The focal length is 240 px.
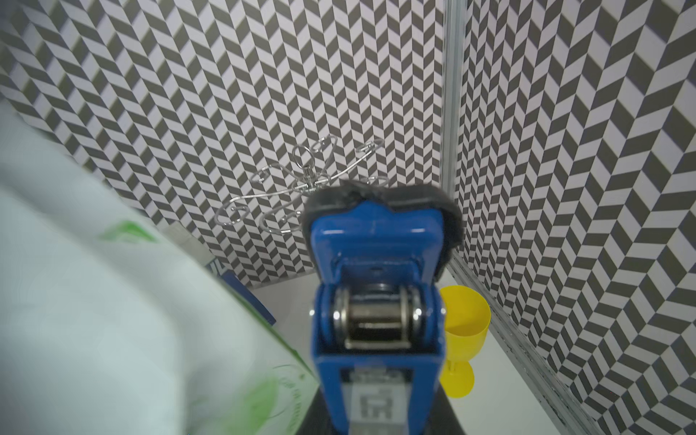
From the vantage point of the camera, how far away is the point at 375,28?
45.7cm

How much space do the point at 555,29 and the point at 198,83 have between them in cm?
55.0

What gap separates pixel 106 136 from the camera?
1.465 ft

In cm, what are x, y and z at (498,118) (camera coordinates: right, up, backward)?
(23.2, 17.0, -41.4)

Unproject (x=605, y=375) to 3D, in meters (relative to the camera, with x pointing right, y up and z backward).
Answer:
(0.329, -0.189, -0.328)

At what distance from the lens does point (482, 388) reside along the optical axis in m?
0.414

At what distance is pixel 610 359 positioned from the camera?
31.6 cm

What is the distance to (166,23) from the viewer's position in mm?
390

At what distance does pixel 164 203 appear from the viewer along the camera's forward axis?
20.92 inches

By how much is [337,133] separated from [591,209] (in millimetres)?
446

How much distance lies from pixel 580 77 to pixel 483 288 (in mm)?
412

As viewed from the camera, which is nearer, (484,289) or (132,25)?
(132,25)

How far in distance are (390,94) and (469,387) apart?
0.544 m

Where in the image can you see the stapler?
(376,241)

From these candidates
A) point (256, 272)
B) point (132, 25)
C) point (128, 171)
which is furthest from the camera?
point (256, 272)

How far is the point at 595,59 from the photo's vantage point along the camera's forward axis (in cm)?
26.2

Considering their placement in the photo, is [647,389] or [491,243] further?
[491,243]

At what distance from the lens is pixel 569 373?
387 millimetres
